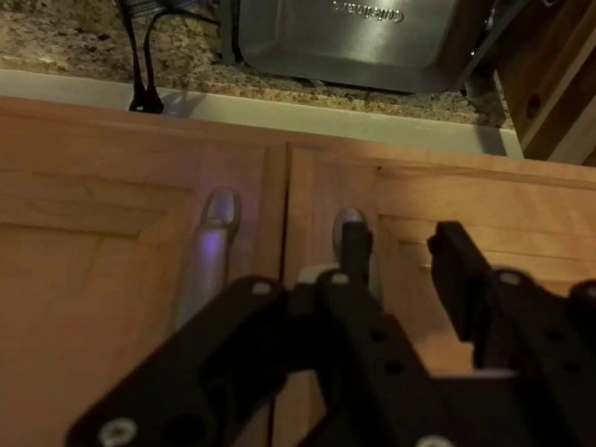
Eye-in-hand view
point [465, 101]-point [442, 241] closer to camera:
point [442, 241]
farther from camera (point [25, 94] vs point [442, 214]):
point [25, 94]
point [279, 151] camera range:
24.1 cm
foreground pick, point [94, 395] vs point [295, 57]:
point [94, 395]
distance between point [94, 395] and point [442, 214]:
15.6 cm
